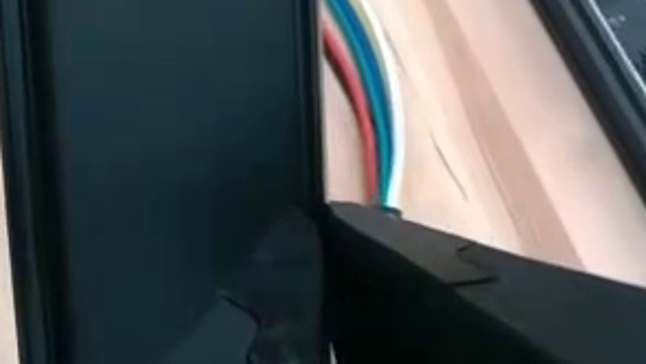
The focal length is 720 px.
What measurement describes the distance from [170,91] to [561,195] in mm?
312

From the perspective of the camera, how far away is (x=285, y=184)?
114mm

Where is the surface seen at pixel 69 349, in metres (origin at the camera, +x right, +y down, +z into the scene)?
(-0.043, 0.028, 0.119)

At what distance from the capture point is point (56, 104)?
0.110 m

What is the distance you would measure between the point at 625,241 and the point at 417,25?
0.156 metres

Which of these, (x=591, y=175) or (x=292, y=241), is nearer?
(x=292, y=241)

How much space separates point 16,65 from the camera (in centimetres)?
10.7

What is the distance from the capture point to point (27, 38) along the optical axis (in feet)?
0.353

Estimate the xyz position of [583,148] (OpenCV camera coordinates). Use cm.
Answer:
(13.9, -1.9, 40.0)

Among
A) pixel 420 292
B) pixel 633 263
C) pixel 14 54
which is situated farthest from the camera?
pixel 633 263

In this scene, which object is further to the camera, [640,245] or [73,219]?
[640,245]

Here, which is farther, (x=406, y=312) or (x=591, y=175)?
(x=591, y=175)

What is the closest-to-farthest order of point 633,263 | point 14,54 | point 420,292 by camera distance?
point 420,292 < point 14,54 < point 633,263

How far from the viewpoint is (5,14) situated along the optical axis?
4.16 inches

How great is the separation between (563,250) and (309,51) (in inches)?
11.68

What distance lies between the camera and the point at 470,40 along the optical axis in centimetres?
40.7

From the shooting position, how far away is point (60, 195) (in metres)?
0.114

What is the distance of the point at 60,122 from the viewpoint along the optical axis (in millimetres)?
111

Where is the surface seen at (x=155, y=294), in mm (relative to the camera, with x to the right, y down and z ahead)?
(-28, 18, 118)

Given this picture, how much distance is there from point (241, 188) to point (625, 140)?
33.8 centimetres

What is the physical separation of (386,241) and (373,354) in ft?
0.042

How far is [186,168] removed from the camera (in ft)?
0.374
